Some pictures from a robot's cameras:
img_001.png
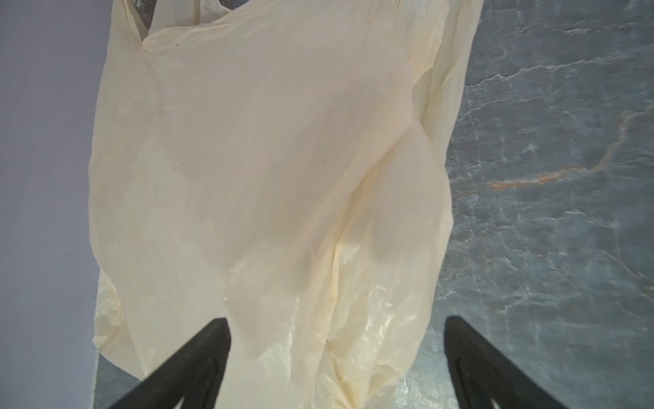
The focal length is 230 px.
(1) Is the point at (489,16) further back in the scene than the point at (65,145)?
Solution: Nope.
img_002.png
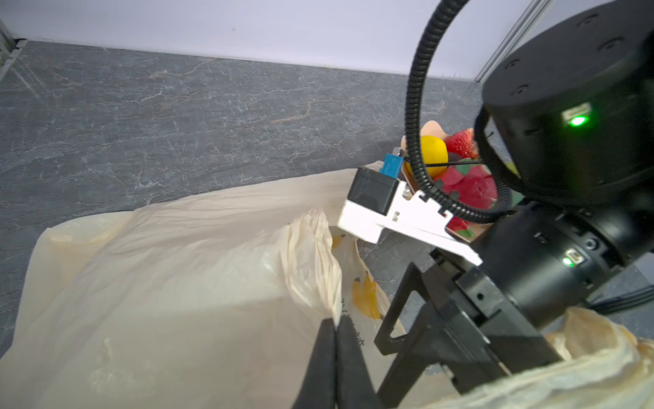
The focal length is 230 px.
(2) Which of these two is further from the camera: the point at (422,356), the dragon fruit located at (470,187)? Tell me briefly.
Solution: The dragon fruit located at (470,187), by depth.
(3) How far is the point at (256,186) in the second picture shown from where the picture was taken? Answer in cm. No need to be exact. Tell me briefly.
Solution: Its depth is about 36 centimeters.
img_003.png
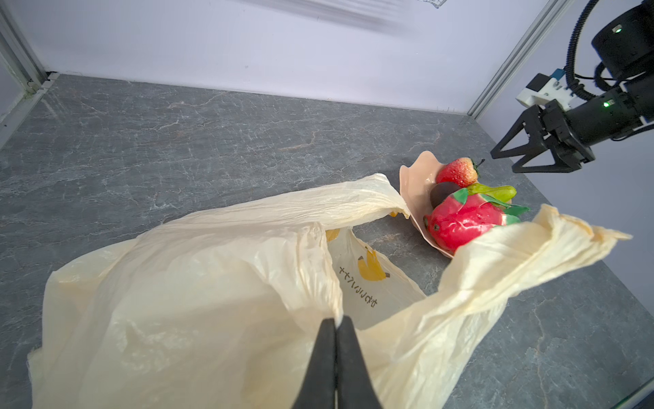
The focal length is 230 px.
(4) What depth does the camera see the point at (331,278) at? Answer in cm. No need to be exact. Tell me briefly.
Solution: The depth is 9 centimeters.
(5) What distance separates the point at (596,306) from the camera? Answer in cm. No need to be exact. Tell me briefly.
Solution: Roughly 45 centimeters from the viewpoint.
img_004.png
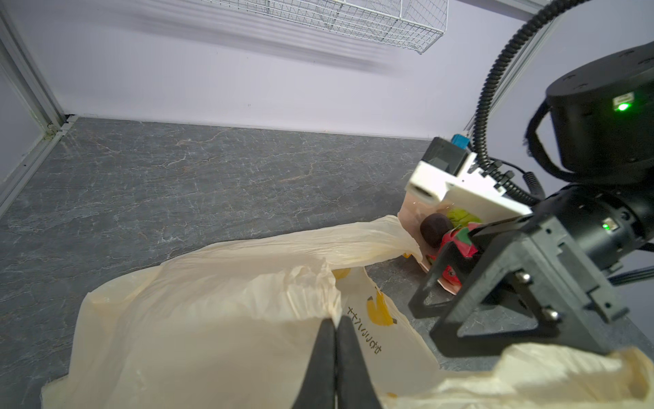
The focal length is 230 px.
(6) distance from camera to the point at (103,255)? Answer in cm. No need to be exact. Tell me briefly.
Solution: Roughly 33 centimeters.
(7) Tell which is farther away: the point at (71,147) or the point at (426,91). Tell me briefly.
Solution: My answer is the point at (426,91).
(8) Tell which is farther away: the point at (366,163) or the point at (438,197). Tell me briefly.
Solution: The point at (366,163), by depth.
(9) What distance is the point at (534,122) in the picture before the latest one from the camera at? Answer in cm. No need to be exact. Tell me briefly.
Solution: That's 34 centimeters.
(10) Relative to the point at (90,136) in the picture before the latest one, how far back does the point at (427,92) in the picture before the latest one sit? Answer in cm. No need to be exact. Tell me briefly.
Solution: Estimated 35 centimeters.
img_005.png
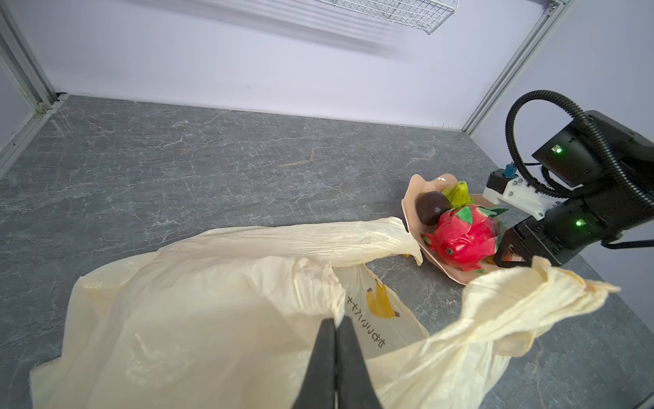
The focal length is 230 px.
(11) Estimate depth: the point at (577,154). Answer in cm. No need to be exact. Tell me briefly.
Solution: I'd estimate 26 centimeters.
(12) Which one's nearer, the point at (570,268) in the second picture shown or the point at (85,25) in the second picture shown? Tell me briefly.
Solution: The point at (570,268) in the second picture shown, by the look of it.
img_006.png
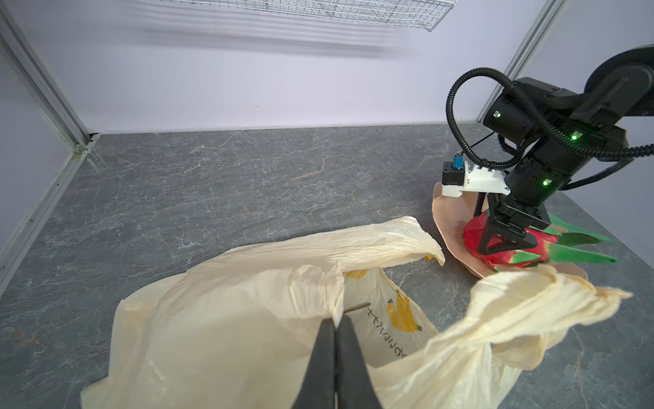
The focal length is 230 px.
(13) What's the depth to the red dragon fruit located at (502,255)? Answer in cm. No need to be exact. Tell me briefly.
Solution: Close to 38 centimeters.
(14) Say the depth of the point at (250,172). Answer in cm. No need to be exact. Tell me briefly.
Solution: It's 50 centimeters away.
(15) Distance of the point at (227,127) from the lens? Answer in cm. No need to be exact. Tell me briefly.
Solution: I'd estimate 60 centimeters.
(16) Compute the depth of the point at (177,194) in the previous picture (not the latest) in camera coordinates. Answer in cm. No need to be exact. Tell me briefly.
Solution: Its depth is about 39 centimeters.
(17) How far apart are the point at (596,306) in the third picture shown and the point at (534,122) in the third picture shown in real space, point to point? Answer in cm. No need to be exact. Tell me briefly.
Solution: 38 centimeters or so.
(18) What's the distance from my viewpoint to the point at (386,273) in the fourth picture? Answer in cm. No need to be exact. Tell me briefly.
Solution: Approximately 42 centimeters.
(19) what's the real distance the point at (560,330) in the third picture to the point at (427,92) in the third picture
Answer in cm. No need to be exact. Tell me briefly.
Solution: roughly 64 centimeters
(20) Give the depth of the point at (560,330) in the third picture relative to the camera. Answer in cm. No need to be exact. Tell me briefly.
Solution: Looks like 39 centimeters.
